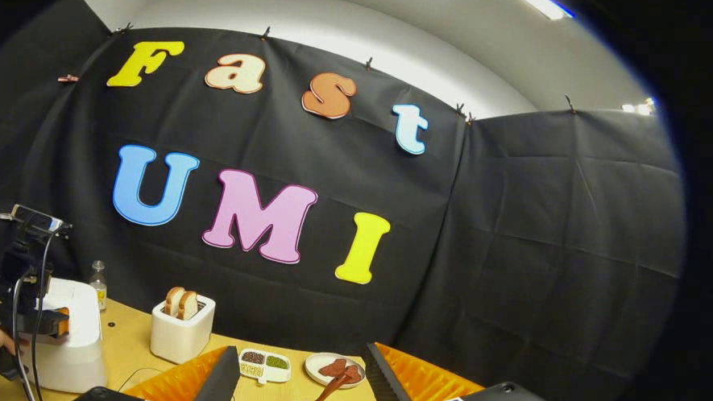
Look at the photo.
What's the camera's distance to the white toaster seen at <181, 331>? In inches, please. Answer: 16.6
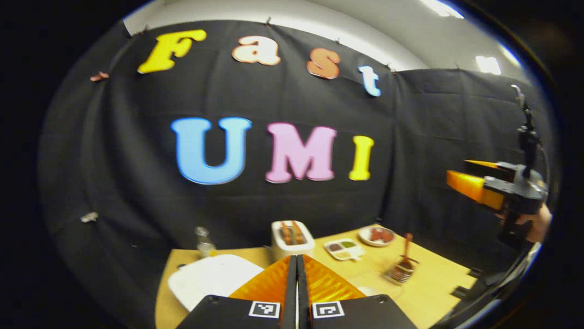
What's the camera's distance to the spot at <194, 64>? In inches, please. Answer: 22.7
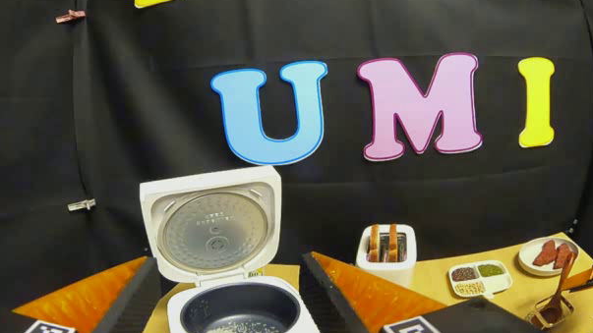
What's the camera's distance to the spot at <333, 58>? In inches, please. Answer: 31.2
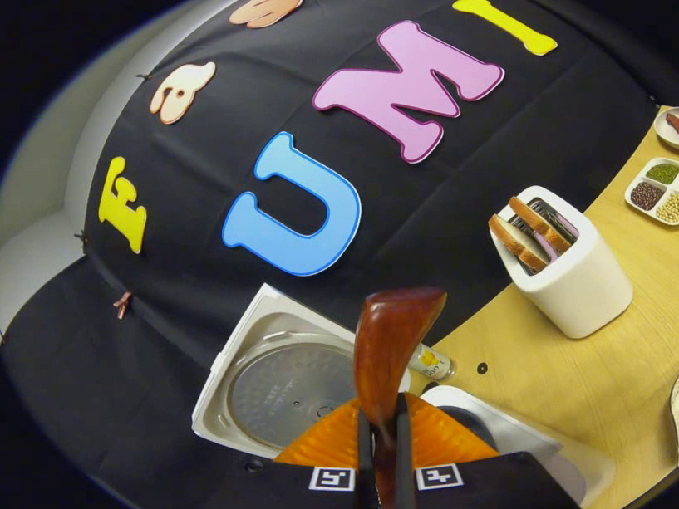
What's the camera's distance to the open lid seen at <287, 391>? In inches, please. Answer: 10.3
